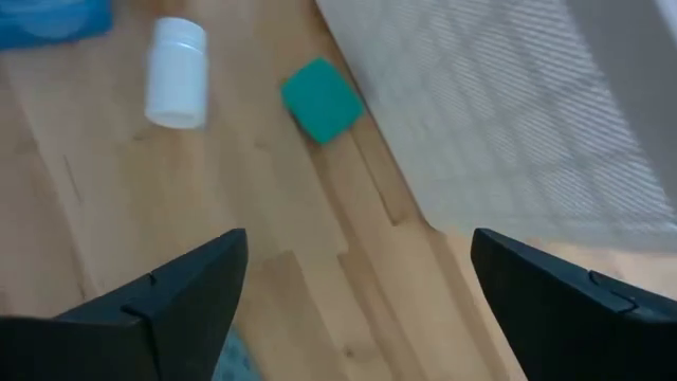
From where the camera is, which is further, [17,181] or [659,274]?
[659,274]

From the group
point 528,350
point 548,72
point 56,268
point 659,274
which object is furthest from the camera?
point 659,274

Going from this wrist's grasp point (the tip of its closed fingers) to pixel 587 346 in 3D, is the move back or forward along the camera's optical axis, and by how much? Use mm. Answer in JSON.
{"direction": "back", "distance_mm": 43}

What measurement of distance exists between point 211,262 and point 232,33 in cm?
26.5

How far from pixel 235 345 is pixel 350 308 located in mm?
95

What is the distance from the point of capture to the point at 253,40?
0.966 ft

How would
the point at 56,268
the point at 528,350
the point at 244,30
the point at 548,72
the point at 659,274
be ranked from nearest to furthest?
the point at 528,350
the point at 548,72
the point at 56,268
the point at 244,30
the point at 659,274

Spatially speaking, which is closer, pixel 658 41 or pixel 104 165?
pixel 658 41

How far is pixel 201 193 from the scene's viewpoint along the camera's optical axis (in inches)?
10.35

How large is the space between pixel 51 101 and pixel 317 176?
202 mm

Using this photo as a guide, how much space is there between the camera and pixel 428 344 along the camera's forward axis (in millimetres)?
291

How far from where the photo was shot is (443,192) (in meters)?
0.26

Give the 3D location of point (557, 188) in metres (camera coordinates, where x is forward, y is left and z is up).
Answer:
(0.161, -0.104, 0.000)

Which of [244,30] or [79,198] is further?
[244,30]

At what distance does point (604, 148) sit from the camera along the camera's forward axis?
0.432 feet

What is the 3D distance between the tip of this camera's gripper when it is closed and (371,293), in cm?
18.9

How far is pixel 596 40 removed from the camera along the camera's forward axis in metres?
0.12

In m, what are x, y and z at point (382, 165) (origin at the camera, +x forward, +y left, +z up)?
(0.307, -0.040, 0.021)

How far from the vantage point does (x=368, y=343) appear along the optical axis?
27.8cm

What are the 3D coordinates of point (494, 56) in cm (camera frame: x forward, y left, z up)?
(15.9, -7.3, 6.2)

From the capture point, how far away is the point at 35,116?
0.790 feet

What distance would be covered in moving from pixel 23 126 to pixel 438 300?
13.55 inches

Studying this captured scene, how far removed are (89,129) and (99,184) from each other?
42 mm

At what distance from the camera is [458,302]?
305 mm

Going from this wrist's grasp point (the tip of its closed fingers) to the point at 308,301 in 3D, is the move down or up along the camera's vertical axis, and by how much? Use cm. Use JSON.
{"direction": "down", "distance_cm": 6.9}

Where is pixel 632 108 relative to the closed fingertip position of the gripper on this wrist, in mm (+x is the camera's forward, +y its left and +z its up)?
(7, -90, 46)

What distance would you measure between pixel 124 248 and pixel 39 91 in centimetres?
12.8
